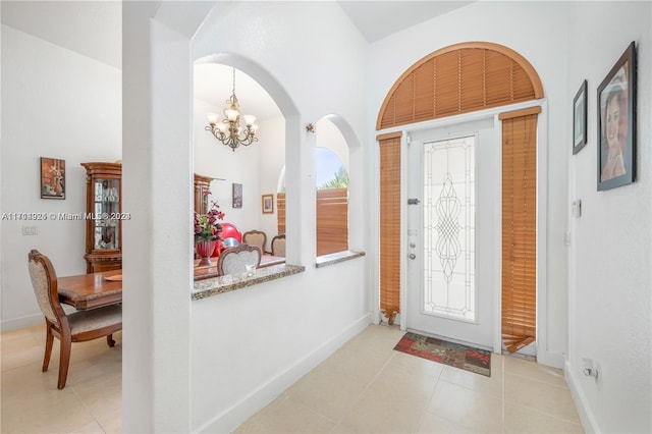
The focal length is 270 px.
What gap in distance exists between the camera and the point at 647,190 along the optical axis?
3.37 feet

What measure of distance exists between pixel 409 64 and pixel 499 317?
2.77 metres

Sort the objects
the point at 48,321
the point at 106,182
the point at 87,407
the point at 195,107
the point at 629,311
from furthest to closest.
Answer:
the point at 195,107
the point at 106,182
the point at 48,321
the point at 87,407
the point at 629,311

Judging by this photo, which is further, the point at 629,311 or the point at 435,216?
the point at 435,216

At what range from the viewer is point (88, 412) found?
6.02 feet

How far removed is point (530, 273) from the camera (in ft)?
8.01

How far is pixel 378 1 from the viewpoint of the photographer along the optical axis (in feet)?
8.85

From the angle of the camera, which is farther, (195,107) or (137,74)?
(195,107)

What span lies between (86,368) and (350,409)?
89.4 inches

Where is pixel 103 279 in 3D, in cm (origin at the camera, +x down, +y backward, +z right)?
(59, -257, -210)

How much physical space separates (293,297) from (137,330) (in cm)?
107

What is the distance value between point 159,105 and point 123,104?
0.80 ft

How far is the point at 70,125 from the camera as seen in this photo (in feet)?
11.2

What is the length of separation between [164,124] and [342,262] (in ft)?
6.54

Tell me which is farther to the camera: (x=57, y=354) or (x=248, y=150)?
(x=248, y=150)

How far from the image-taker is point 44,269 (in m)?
2.06

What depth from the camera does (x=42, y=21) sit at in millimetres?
2898

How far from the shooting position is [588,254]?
5.59ft

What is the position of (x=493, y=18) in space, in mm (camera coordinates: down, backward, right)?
(-1885, -2594, 1594)

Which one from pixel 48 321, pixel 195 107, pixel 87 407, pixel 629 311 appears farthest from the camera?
pixel 195 107

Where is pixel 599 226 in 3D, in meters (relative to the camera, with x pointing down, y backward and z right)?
(0.05, -1.52, 1.53)

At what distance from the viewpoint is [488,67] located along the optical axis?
2623 millimetres

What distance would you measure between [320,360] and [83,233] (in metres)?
3.48
